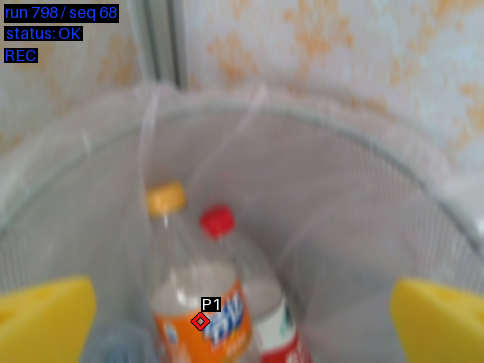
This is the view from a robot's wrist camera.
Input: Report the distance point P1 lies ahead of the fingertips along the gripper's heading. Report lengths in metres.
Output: 0.070 meters
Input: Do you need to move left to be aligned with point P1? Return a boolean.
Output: true
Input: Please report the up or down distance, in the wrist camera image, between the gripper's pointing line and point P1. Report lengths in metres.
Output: down by 0.101 meters
